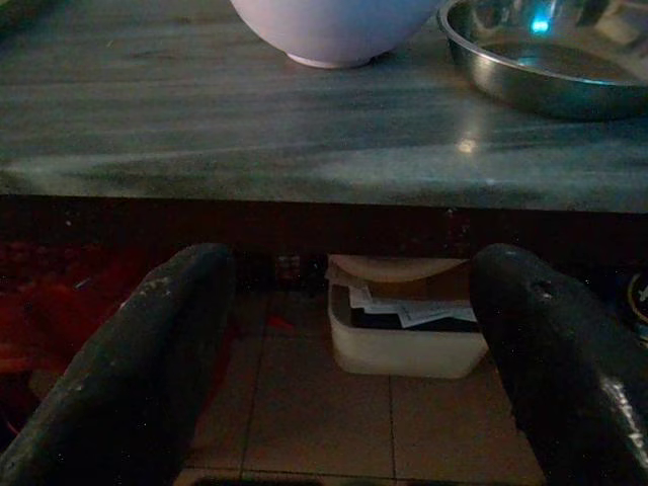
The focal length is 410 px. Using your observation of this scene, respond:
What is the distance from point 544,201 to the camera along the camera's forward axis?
6.97 inches

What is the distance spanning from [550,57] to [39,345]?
52.4 centimetres

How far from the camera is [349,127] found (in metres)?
0.198

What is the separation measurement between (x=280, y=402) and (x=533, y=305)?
2.678 feet

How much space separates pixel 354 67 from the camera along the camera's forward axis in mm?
237

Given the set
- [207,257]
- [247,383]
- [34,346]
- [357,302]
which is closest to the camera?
[207,257]

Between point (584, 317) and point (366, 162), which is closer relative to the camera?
point (584, 317)

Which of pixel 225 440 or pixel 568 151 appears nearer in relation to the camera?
pixel 568 151

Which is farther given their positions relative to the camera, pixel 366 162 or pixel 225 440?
pixel 225 440

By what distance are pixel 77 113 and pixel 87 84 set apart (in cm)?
3.1

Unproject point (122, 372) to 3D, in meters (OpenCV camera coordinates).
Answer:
(-0.029, 0.019, 0.058)

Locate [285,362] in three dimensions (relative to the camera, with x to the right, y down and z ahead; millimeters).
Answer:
(-92, 256, 864)

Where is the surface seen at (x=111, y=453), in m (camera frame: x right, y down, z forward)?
(-0.029, 0.029, 0.055)

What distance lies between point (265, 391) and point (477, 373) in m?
0.438

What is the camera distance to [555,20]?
0.252 meters

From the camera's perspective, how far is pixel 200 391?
0.253 ft

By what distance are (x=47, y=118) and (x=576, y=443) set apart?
0.812 feet

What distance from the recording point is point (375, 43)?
21.5 cm

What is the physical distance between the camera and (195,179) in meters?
0.178

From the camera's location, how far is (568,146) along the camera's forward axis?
7.46 inches

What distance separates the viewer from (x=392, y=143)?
0.190 meters

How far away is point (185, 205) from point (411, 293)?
0.516 meters

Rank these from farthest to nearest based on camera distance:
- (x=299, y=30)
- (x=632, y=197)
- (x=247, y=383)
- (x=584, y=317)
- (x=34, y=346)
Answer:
(x=247, y=383) → (x=34, y=346) → (x=299, y=30) → (x=632, y=197) → (x=584, y=317)
